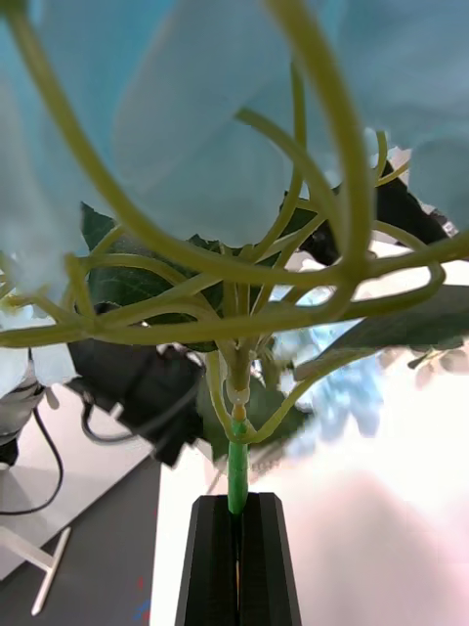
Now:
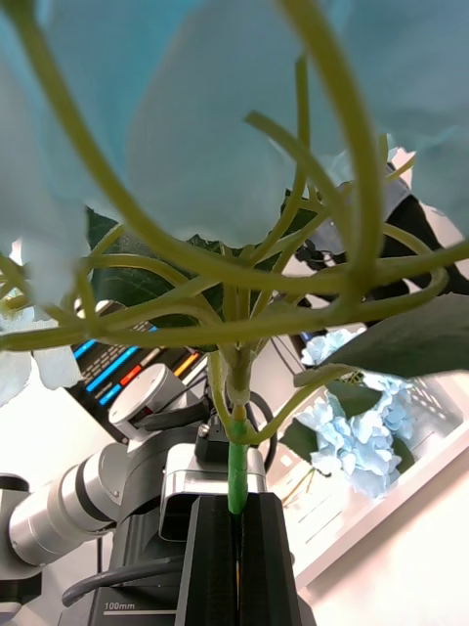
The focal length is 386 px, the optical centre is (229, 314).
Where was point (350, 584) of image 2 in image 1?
[284, 462]
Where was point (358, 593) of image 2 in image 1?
[290, 467]
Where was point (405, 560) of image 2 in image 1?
[326, 440]
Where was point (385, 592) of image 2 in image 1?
[310, 463]
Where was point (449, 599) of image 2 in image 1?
[354, 459]
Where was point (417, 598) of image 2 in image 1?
[332, 463]
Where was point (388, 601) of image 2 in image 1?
[311, 468]
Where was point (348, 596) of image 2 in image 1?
[282, 470]
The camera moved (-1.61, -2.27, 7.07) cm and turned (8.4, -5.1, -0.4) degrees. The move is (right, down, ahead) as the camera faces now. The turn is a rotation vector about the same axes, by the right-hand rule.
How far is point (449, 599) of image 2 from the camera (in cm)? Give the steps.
In image 1: (354, 459)
Lens distortion: small
Corrected for the turn = (354, 459) rotated by (-8.4, 5.1, 0.4) degrees = (403, 536)
Parallax in y = 536 - 599 = -63 px
Pixels from centre = 536 - 314 = 222 px
Depth = (focal length × move down - pixels from centre × move ahead) / parallax = (386 × (-2.27) - 222 × 7.07) / (-63) = (-876.22 - 1569.54) / (-63) = -2445.76 / (-63) = 38.8 cm
